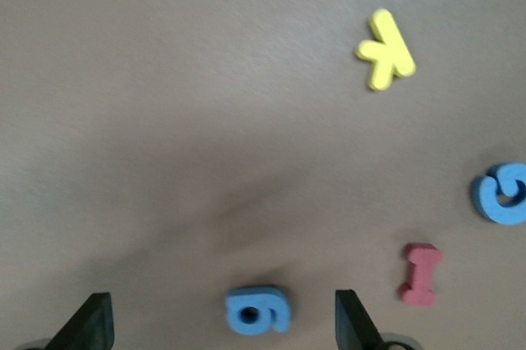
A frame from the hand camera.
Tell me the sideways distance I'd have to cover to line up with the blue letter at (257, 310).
right by 15 mm

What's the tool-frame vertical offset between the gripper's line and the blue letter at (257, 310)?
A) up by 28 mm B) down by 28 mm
B) down by 28 mm

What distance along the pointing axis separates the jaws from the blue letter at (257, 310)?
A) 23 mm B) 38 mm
B) 38 mm

